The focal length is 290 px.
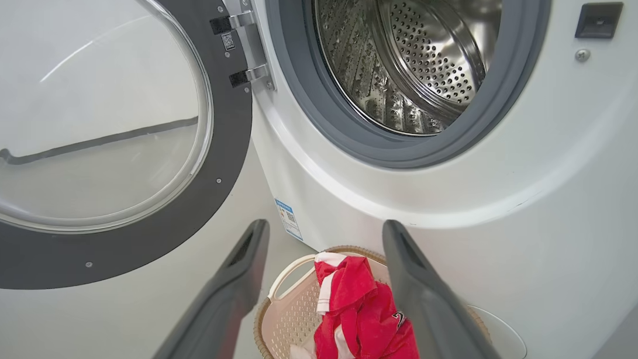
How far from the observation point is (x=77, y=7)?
1.048 ft

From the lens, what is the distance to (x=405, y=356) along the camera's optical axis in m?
0.375

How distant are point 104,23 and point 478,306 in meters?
0.599

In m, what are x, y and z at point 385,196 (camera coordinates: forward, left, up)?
(0.431, -0.098, -0.025)

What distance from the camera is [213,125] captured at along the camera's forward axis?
17.44 inches

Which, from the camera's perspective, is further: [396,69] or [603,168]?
[396,69]

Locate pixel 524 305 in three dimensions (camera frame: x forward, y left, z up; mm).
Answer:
(327, -236, -145)

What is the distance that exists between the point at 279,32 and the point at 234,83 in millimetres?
104

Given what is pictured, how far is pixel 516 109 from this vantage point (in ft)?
0.820

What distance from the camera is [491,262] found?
32.9 cm

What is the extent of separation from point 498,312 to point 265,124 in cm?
45.8

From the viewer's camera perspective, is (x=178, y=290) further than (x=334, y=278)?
Yes

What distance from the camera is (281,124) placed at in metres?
0.518

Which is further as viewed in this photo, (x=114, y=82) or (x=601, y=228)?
(x=114, y=82)

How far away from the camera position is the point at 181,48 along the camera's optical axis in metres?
0.398

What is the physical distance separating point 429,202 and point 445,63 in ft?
1.327

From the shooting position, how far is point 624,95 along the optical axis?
18.6 centimetres
